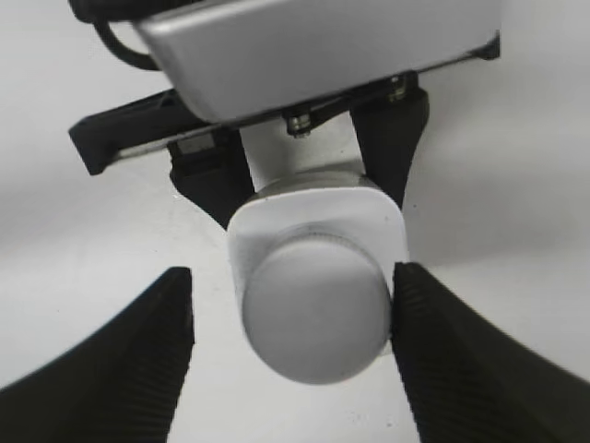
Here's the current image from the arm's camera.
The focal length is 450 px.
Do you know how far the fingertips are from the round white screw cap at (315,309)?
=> The fingertips are 7 millimetres from the round white screw cap at (315,309).
